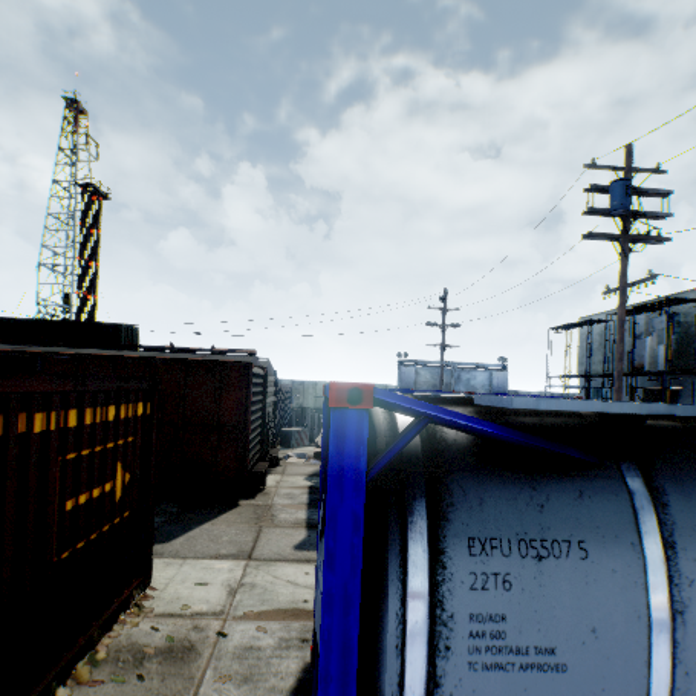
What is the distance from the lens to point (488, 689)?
2.44 meters

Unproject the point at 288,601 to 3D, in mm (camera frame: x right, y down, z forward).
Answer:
(-825, 3534, 6473)

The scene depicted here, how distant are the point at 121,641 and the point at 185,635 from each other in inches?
27.3

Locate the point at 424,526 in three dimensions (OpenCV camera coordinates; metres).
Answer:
(0.42, 1.00, 2.62)

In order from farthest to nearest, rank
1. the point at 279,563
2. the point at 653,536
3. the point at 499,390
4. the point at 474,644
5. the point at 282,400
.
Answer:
the point at 499,390 → the point at 282,400 → the point at 279,563 → the point at 653,536 → the point at 474,644

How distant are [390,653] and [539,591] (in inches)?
33.9

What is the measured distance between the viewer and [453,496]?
271 centimetres

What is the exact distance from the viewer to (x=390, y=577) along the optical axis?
8.22 feet

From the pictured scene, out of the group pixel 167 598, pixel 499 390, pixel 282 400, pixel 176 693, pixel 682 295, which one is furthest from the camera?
pixel 499 390

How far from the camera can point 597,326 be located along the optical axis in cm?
4072

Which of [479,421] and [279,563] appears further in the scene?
[279,563]

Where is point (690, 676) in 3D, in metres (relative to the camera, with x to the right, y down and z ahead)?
(1.84, 1.78, 2.51)

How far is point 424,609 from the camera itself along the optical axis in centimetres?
247

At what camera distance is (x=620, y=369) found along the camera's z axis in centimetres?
1338

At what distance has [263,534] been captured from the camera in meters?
9.40

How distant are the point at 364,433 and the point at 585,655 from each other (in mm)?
1675

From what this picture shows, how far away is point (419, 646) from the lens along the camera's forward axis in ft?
8.00

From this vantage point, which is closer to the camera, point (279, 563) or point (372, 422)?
point (372, 422)

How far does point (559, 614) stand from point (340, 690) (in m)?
1.22

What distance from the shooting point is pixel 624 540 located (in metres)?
2.67

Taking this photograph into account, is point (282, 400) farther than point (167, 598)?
Yes

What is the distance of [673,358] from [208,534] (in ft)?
107

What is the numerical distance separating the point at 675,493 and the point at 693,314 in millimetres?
33689
